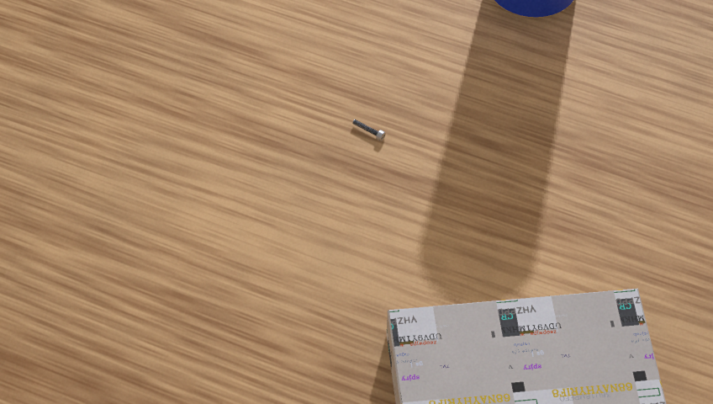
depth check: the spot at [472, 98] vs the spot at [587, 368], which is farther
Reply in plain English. Of the spot at [472, 98] and the spot at [587, 368], the more remote from the camera is the spot at [472, 98].
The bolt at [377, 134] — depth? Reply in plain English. The bolt at [377, 134] sits 87.8 centimeters from the camera.
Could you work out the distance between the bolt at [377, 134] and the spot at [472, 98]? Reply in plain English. Straight-line distance, the bolt at [377, 134] to the spot at [472, 98]: 6.0 centimeters.
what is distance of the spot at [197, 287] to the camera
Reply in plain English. Looking through the camera, the spot at [197, 287] is about 82.6 centimeters away.
